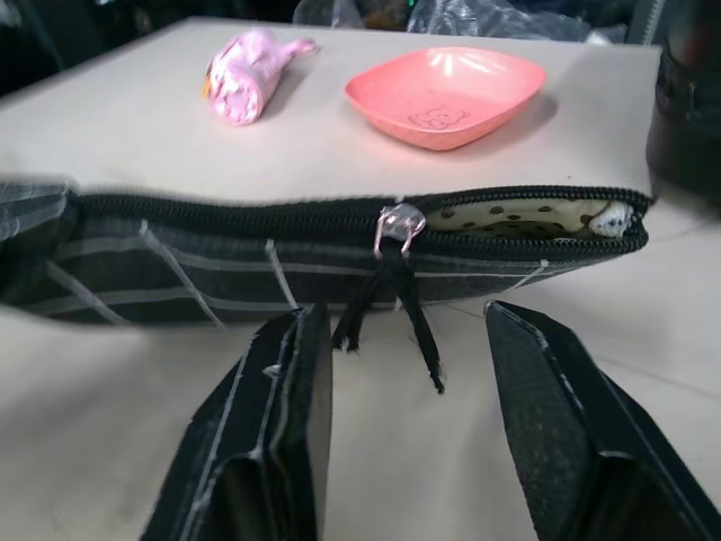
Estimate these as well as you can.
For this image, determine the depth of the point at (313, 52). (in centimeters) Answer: 50.4 cm.
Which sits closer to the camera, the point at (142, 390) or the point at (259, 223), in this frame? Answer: The point at (259, 223).
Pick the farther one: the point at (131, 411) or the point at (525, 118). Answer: The point at (525, 118).
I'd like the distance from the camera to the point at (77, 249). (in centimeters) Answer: 13.0 cm.
